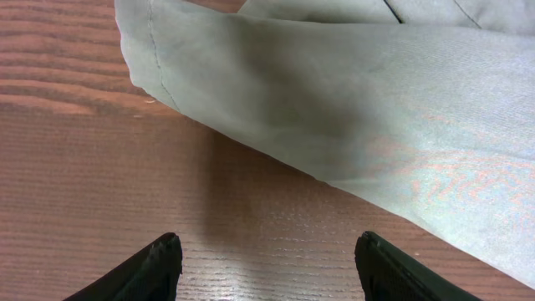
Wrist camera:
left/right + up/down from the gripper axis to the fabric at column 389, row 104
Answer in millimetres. Right 78 mm; up 22 mm
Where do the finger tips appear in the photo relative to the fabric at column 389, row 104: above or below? Below
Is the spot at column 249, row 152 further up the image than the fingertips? Yes
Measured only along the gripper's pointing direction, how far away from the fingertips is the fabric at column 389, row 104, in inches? About 3.9 in
